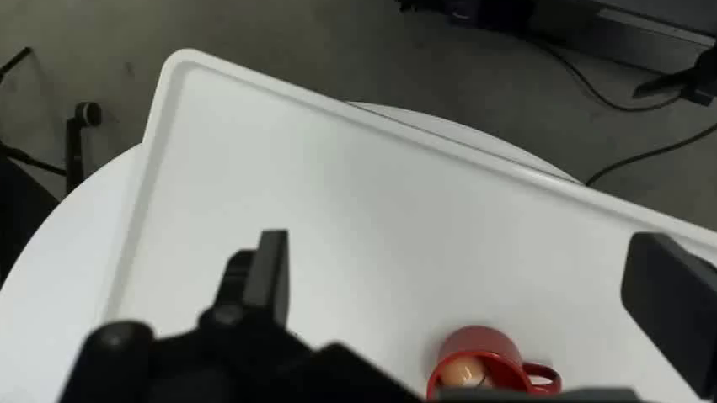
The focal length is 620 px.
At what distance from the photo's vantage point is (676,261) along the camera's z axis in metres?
0.143

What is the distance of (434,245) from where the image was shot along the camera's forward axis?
2.011 ft

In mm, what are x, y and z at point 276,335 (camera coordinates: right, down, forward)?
(-15, 24, 111)

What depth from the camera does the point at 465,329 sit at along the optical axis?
614 mm

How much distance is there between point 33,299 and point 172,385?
0.747 metres

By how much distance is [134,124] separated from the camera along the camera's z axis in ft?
5.210

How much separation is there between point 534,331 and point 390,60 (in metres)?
0.939

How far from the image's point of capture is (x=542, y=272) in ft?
1.948

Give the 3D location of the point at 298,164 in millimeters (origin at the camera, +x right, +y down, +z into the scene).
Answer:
(-62, -38, 633)

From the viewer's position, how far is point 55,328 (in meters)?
0.749

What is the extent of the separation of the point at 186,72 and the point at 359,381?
0.604 m

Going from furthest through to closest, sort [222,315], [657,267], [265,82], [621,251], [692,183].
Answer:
[692,183] > [265,82] > [621,251] > [657,267] > [222,315]

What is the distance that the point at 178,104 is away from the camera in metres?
0.654

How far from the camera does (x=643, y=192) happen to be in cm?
134.7

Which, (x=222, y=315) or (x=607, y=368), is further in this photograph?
(x=607, y=368)

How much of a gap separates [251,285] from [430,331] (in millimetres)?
517

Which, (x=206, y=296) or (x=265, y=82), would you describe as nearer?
(x=265, y=82)

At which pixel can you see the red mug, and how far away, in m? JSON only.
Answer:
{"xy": [478, 339], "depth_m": 0.581}
